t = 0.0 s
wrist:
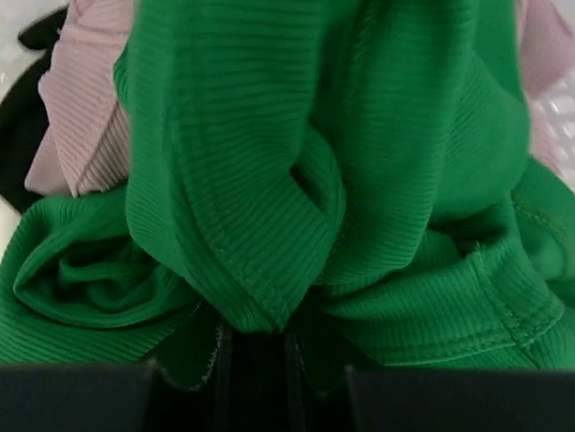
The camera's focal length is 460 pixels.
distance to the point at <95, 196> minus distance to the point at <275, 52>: 3.0 centimetres
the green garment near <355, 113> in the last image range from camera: 9.7 centimetres
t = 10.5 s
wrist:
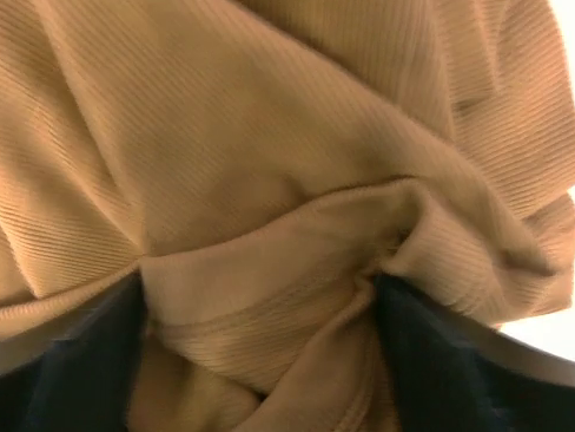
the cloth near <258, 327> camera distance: 12.4 centimetres
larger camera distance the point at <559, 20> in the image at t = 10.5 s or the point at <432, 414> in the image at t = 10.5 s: The point at <559, 20> in the image at t = 10.5 s
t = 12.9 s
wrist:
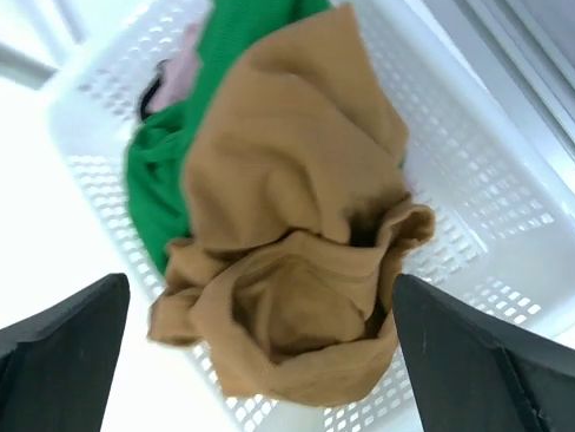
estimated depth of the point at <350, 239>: 27.9 centimetres
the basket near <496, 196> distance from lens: 34.7 centimetres
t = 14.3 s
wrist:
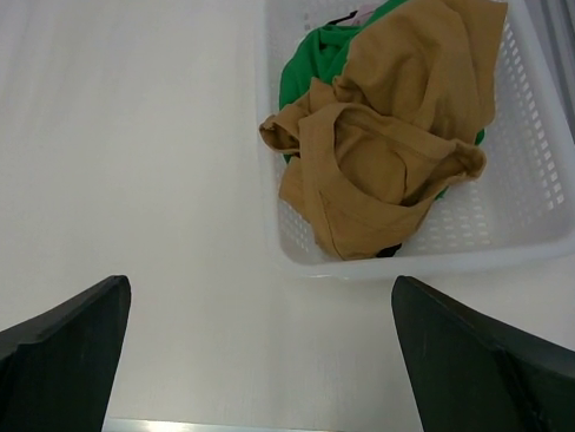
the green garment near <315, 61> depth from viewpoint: 46.3 centimetres
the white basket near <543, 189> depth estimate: 44.0 centimetres
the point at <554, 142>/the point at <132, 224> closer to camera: The point at <554, 142>
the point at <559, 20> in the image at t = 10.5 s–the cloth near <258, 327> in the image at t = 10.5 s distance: 11.7 centimetres
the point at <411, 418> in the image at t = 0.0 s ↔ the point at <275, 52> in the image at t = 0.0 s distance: 6.6 centimetres
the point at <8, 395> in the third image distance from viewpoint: 7.7 centimetres
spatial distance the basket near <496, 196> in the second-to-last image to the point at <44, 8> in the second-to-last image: 46.6 centimetres
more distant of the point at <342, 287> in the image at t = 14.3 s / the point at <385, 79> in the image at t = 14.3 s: The point at <342, 287> in the image at t = 14.3 s
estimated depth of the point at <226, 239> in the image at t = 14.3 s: 51.5 centimetres
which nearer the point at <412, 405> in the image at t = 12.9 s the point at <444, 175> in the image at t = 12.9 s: The point at <412, 405> in the image at t = 12.9 s
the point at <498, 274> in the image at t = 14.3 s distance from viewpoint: 46.1 centimetres
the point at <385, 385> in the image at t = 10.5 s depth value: 13.1 centimetres
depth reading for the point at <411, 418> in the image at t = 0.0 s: 3.7 centimetres
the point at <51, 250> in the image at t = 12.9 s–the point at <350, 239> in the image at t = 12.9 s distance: 32.6 centimetres
